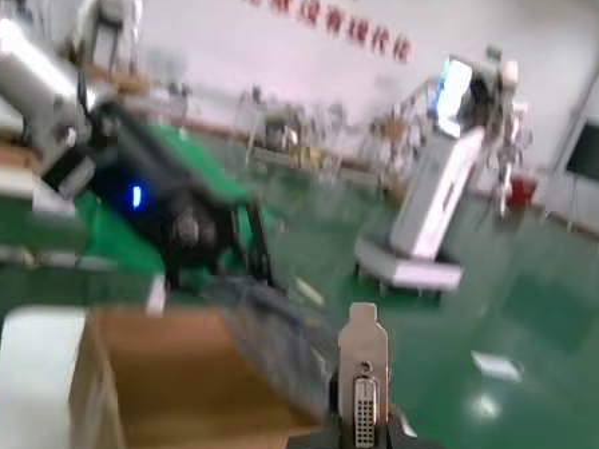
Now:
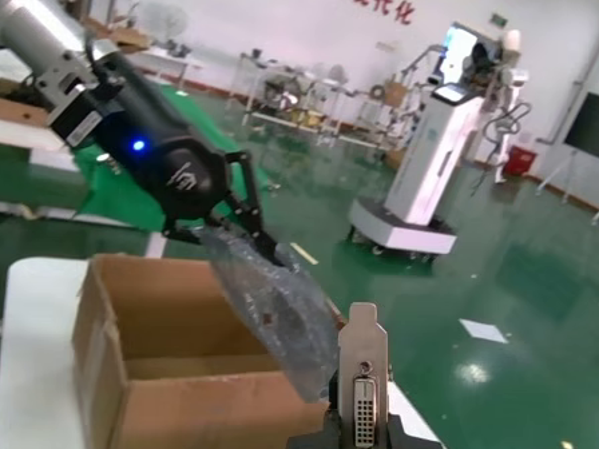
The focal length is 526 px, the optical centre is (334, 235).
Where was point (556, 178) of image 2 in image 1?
[560, 206]
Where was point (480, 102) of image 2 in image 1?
[482, 133]
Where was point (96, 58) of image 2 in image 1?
[90, 104]
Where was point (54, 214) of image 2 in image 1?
[55, 262]
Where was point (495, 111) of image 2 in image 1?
[497, 142]
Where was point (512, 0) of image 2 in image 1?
[506, 34]
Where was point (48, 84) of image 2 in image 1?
[39, 133]
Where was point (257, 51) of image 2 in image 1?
[257, 90]
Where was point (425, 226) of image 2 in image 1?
[432, 260]
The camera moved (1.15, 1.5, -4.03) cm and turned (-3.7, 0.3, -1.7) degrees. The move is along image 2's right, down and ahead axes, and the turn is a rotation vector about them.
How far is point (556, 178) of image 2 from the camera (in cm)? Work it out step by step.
Same point in image 1: (560, 206)
Lens distortion: small
Corrected for the turn = (560, 206) rotated by (3.7, -0.3, 1.7) degrees = (559, 179)
Disparity in x = 559 - 556 = 3 px, too small to triangulate
Estimated depth ≈ 801.3 cm
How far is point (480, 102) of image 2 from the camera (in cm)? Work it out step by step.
Same point in image 1: (482, 133)
Lens distortion: small
Corrected for the turn = (482, 133) rotated by (3.7, -0.3, 1.7) degrees = (485, 102)
Disparity in x = 485 - 480 = 5 px, too small to triangulate
Estimated depth ≈ 330.4 cm
